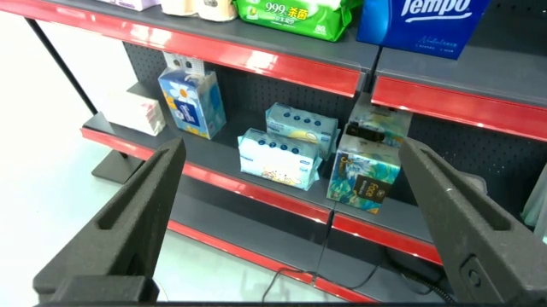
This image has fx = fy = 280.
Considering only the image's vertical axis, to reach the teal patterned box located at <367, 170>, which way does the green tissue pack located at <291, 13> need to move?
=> Down.
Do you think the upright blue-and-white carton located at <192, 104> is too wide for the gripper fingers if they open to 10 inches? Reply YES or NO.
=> NO.
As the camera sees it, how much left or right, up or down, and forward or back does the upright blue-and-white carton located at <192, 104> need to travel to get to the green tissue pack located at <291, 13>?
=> 9.9 inches to the right, 3.6 inches up, 12.1 inches back.
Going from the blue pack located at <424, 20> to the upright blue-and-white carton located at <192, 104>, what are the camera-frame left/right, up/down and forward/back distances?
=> 17.3 inches to the left, 2.1 inches down, 14.2 inches forward.
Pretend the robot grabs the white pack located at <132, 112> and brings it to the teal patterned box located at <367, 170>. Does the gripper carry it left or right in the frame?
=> Right.
